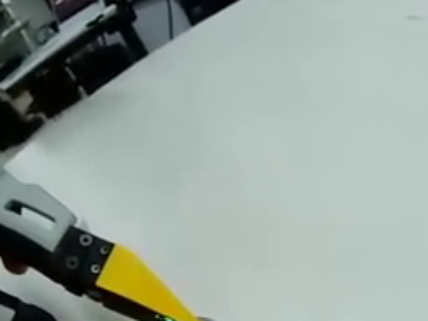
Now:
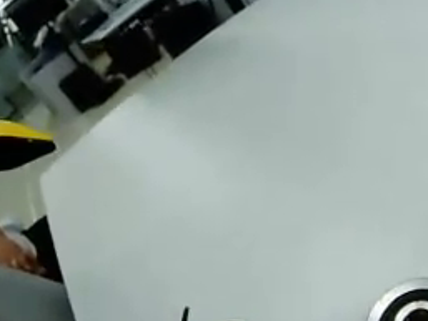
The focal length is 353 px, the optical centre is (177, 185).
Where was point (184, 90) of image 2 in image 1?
[71, 141]
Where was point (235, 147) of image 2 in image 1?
[97, 197]
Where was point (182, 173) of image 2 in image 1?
hidden
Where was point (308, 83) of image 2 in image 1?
[168, 138]
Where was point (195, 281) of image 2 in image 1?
hidden
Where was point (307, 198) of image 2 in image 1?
[141, 244]
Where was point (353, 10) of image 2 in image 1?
[230, 64]
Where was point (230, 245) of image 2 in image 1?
hidden
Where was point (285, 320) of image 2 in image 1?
out of view
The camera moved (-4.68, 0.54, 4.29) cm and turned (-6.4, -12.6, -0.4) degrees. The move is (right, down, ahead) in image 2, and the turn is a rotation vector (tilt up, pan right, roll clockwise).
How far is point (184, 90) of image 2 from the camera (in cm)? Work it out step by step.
Same point in image 1: (71, 141)
Lens distortion: too large to triangulate
Depth by eye ≈ 41.7 cm
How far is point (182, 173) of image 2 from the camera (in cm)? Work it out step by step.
Same point in image 1: hidden, so can't triangulate
Depth by eye ≈ 28.4 cm
